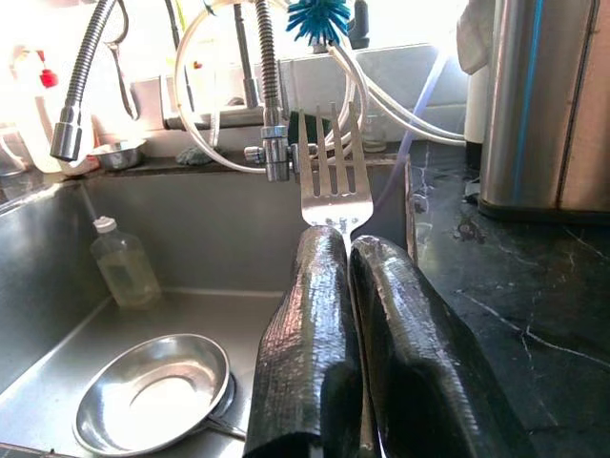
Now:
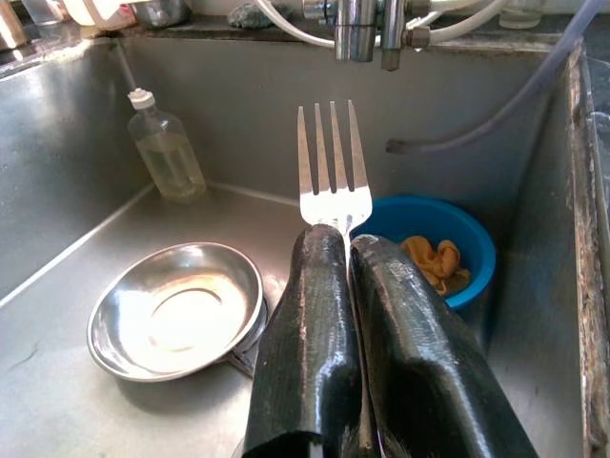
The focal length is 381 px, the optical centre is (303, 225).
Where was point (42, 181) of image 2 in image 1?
[13, 304]
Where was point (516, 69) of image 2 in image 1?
[379, 174]
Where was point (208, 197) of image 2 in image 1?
[163, 301]
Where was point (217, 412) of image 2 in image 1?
out of view
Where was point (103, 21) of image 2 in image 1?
[70, 168]
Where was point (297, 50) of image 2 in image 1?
[233, 177]
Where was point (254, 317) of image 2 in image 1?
[224, 388]
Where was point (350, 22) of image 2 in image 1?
[273, 160]
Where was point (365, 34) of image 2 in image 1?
[283, 166]
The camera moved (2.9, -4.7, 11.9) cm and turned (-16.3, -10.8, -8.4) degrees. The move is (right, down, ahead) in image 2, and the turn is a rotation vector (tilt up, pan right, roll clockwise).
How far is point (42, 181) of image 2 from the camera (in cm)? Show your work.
Match in image 1: (13, 304)
Lens distortion: small
With the camera's turn undone = (13, 304) rotated by (16.3, 10.8, 8.4) degrees = (114, 159)
Parallax in x = 114 − 42 = 72 px
Pixels from centre = 114 − 303 = -189 px
Depth = (focal length × move right − pixels from centre × move ahead) ÷ parallax = (381 × 2.9 − (-189) × 11.9) ÷ 72 = (1104.9 − (-2249.1)) ÷ 72 = 3354 ÷ 72 = 46.6 cm
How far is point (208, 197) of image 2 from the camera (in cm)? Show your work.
Match in image 1: (163, 301)
Lens distortion: small
With the camera's turn undone = (163, 301) rotated by (16.3, 10.8, 8.4) degrees = (240, 176)
Parallax in x = 240 − 208 = 32 px
Pixels from centre = 240 − 303 = -63 px
Depth = (focal length × move right − pixels from centre × move ahead) ÷ parallax = (381 × 2.9 − (-63) × 11.9) ÷ 32 = (1104.9 − (-749.7)) ÷ 32 = 1854.6 ÷ 32 = 58.0 cm
